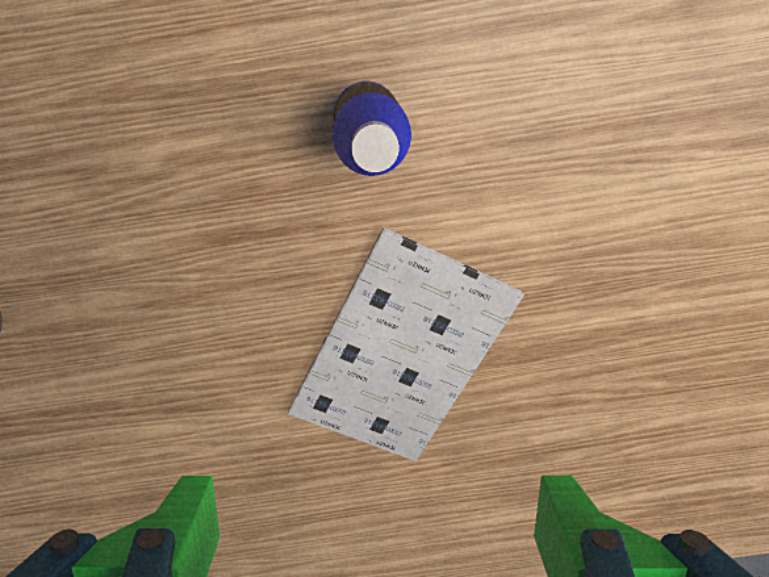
**Question:** How far does the bottle sit from the gripper fingertips in mm? Digits only.
**Answer:** 300

**Question:** In gripper coordinates, how is the point at (446, 80) offset from the fingertips in mm? Digits only. Use signs: + is right and down and forward.
**Answer:** [+60, -72, +438]

**Question:** tcp to the point at (446, 54) along the approach axis, how far
(Unit: mm) Digits only.
**Answer:** 436

**Question:** What's the approach-axis offset to the point at (232, 153) from the fingertips in mm? Digits only.
**Answer:** 432

**Question:** how far left or right do the fingers have to go to be in line with the point at (446, 54)
(Unit: mm) Digits only. Positive means right.
**Answer:** +59

**Question:** Before approaching the point at (232, 153), how far must I move horizontally and vertically to be lined up in mm? Digits only. Positive means right and down.
**Answer:** [-121, -14]

